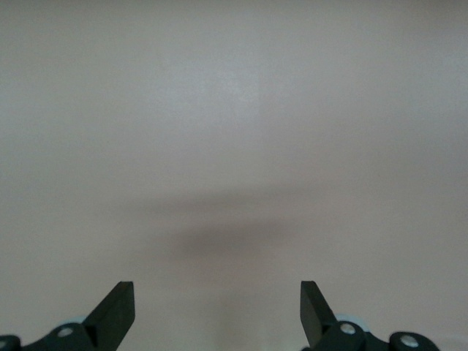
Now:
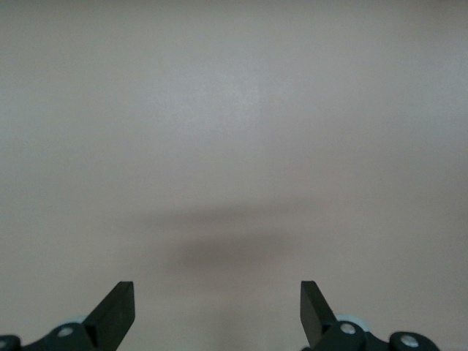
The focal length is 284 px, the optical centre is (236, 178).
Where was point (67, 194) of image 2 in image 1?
[67, 191]
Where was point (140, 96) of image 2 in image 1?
[140, 93]
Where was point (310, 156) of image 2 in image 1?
[309, 153]
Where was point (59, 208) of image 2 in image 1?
[60, 204]
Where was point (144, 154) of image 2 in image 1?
[144, 151]
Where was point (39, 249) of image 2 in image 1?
[41, 245]
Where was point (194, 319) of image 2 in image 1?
[193, 312]
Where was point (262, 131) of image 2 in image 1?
[261, 129]
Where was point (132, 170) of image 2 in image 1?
[132, 166]
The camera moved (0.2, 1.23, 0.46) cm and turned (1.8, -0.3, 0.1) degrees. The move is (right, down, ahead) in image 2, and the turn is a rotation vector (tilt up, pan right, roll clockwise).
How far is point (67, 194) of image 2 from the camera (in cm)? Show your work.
Match in image 1: (67, 191)
Lens distortion: small
Without the rotation = (67, 191) rotated by (-1.8, 0.3, -0.1) degrees = (69, 200)
Shift in y = 200 - 194 = 6 px, too small to triangulate
Estimated depth ≈ 58.8 cm
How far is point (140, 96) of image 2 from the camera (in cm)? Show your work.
Match in image 1: (140, 93)
Lens distortion: small
Without the rotation = (140, 93) rotated by (-1.8, 0.3, -0.1) degrees = (142, 103)
Shift in y = 103 - 96 = 7 px, too small to triangulate
Estimated depth ≈ 56.6 cm
